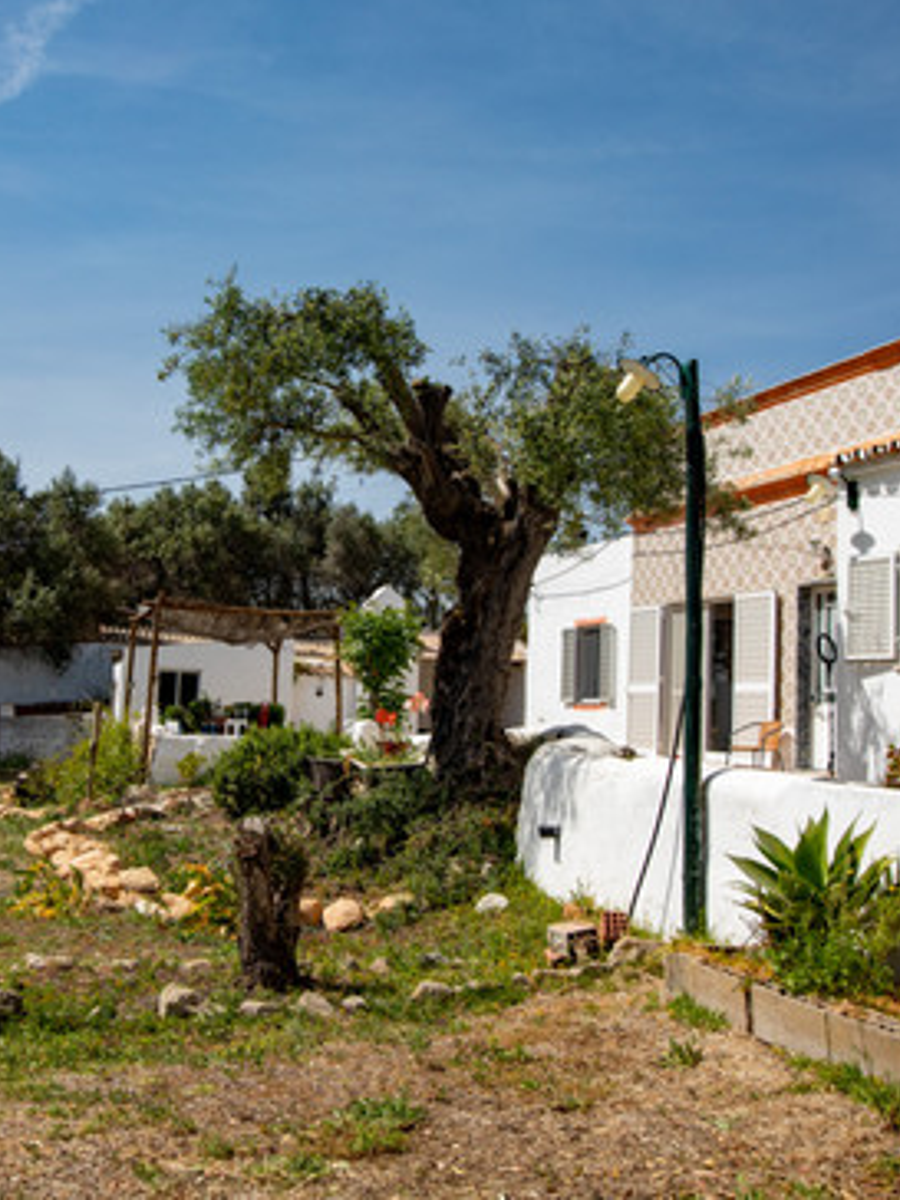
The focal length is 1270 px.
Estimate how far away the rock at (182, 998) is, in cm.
759.8
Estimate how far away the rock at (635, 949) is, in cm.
871.9
